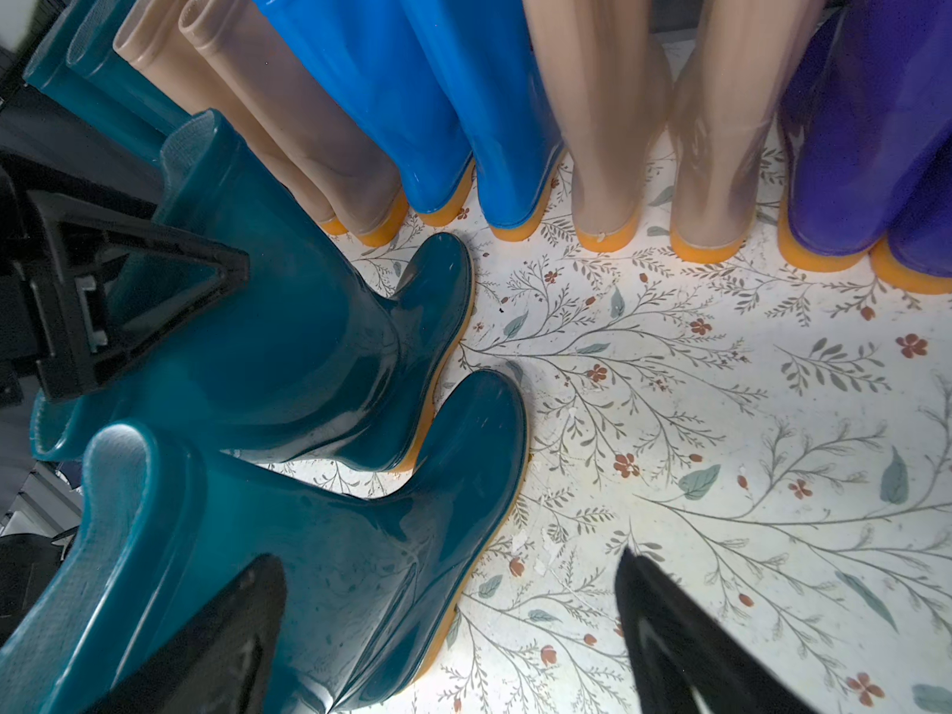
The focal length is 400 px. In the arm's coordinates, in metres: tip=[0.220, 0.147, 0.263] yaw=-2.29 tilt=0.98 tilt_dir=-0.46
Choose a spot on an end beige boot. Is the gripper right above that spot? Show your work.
End beige boot: at (150, 43)
Going straight down, the gripper lands at: (576, 574)
Error right in the image ≈ -0.261 m
Error up in the image ≈ 0.355 m
Image right, in the arm's axes = (cos(yaw), sin(yaw)) = (cos(-2.29), sin(-2.29)) = (-0.659, -0.752)
Image up, in the arm's axes = (-sin(yaw), cos(yaw)) = (0.752, -0.659)
Move = error right × image right + error up × image up = -0.261 × (-0.659, -0.752) + 0.355 × (0.752, -0.659) = (0.439, -0.038) m
New position = tip + move = (0.220, 0.147) + (0.439, -0.038) = (0.659, 0.109) m
Distance to move = √(0.439² + (-0.038)²) = 0.441 m
Lined up (within 0.02 m)? 0.441 ≥ 0.02, so no
